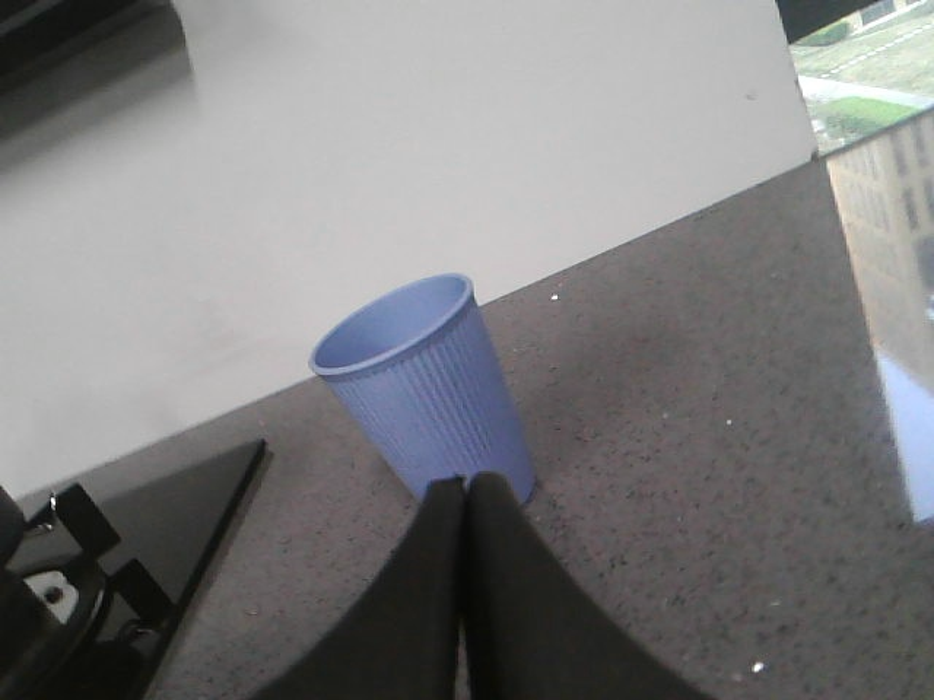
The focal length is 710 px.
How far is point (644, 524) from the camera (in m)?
0.297
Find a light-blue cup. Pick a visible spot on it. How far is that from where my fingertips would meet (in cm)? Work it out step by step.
Where the fingertips would meet: pixel (476, 528), depth ≈ 11.7 cm
Light-blue cup: pixel (410, 363), depth ≈ 28.8 cm
Ahead = object depth − fingertip depth = 28.8 − 11.7 = 17.1 cm
Right of the fingertips ≈ -2.6 cm
Down from the fingertips ≈ -2.0 cm
Straight-line distance = √(ahead² + right² + down²) = √(17.1² + (-2.6)² + (-2.0)²) = 17.4 cm
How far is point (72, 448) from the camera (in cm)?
66.6
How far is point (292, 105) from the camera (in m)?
0.549
